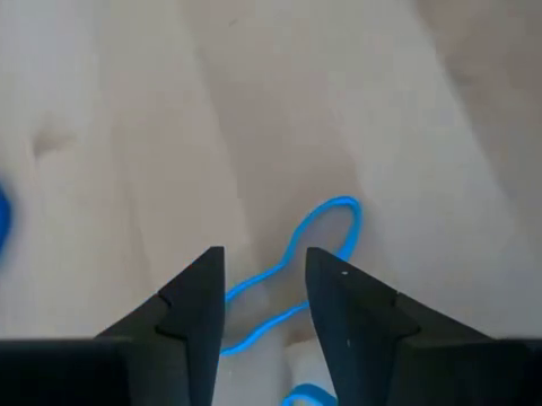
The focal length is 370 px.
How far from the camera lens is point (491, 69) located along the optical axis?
14.9cm

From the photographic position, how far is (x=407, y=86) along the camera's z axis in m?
0.153

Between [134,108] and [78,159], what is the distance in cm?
3.7

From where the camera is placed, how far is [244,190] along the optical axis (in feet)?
0.509

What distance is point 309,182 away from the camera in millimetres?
152

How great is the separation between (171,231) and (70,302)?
0.188 ft

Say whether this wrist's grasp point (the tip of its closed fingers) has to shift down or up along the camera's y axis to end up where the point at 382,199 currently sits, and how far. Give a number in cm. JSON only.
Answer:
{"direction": "up", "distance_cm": 1.9}

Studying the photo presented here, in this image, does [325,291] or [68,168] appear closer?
[325,291]

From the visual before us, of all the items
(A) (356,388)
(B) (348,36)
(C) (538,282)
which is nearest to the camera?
(A) (356,388)

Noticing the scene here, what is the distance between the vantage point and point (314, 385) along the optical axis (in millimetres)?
139

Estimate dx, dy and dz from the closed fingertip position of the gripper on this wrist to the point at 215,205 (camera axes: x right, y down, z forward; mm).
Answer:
(-24, -17, 46)

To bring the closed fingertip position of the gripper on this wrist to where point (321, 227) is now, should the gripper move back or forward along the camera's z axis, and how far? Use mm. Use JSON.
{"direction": "forward", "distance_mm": 38}

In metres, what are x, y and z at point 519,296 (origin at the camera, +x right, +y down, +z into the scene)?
(0.086, 0.032, 0.135)

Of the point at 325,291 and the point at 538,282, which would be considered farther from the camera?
the point at 538,282

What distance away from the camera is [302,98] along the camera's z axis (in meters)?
0.158

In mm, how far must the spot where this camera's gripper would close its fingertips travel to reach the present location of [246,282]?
42

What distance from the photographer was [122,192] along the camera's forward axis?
0.163 meters

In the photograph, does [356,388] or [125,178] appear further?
[125,178]

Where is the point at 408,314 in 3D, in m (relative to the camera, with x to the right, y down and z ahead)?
(0.025, 0.020, 0.070)

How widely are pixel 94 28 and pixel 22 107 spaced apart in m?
0.056

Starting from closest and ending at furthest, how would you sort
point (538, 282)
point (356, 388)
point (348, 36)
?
point (356, 388), point (538, 282), point (348, 36)

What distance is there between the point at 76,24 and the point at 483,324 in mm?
228

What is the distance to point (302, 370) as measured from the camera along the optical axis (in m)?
0.140

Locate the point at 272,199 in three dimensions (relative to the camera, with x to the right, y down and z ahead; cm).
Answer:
(0.0, -0.2, 15.3)

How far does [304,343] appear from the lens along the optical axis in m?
0.142

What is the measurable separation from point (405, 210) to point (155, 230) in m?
0.103

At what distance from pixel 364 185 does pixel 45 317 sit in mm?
152
